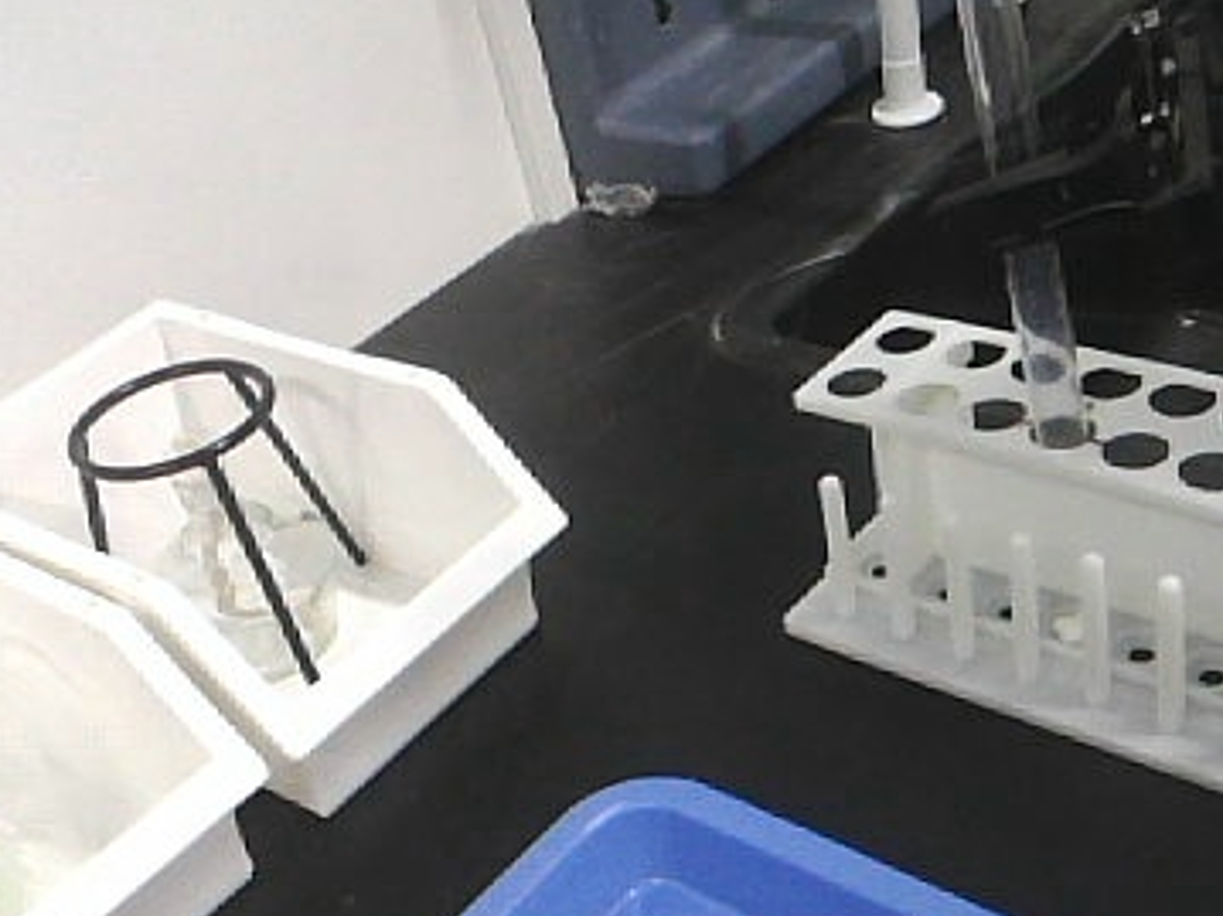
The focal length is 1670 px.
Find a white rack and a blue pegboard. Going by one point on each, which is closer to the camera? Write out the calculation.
White rack: at (1119, 594), depth ≈ 59.4 cm
Blue pegboard: at (703, 5), depth ≈ 104.5 cm
Comparison: 59.4 < 104.5
Answer: white rack
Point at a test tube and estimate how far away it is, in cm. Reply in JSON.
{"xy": [996, 49], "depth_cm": 49.0}
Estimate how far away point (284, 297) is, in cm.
89.5
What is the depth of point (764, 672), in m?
0.669
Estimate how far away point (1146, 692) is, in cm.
60.9
